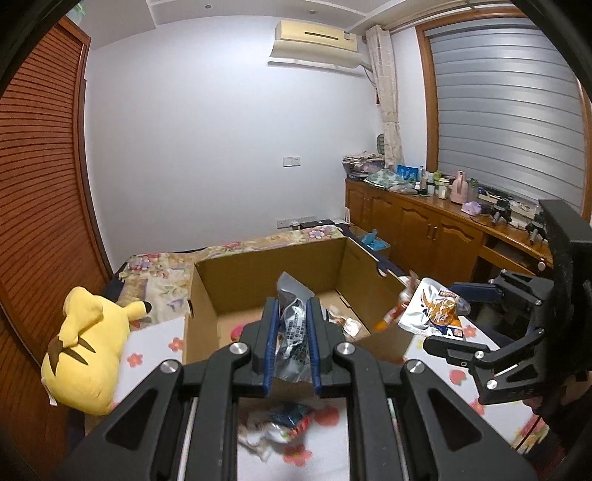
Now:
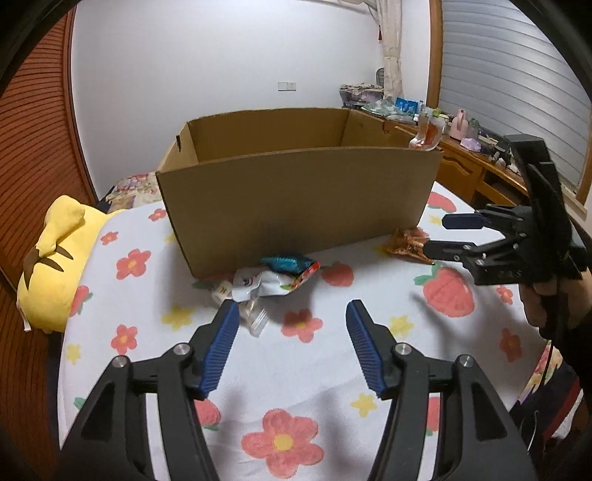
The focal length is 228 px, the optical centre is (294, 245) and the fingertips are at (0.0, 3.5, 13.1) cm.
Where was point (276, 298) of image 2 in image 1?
[278, 443]
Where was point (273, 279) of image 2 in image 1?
[276, 429]
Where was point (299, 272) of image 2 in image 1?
[295, 424]
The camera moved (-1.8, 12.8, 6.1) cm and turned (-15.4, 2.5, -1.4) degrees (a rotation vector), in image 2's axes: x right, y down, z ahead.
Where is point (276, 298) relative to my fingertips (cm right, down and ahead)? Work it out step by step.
In image 1: (278, 443)
Lens distortion: too large to triangulate
Depth by eye ≈ 21.0 cm
Right of the camera = (x - centre x) * depth / focal length = (276 - 294) * 21.0 / 228 = -1.7 cm
Down from the camera = (y - centre y) * depth / focal length = (298 - 245) * 21.0 / 228 = 4.9 cm
Offset = (right, down, depth) - fingertips = (-1.7, 4.9, 21.0) - (0.0, 3.5, 13.1) = (-1.7, 1.4, 7.9) cm
If I closed now, would that point be between the fingertips? no
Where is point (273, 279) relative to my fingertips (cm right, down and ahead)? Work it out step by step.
In image 1: (276, 429)
Lens distortion: too large to triangulate
Depth by eye ≈ 19.3 cm
Right of the camera = (x - centre x) * depth / focal length = (273 - 294) * 19.3 / 228 = -1.8 cm
Down from the camera = (y - centre y) * depth / focal length = (279 - 245) * 19.3 / 228 = 2.9 cm
Offset = (right, down, depth) - fingertips = (-1.8, 2.9, 19.3) - (0.0, 3.5, 13.1) = (-1.8, -0.6, 6.2) cm
If I closed now, would that point be between the fingertips? no
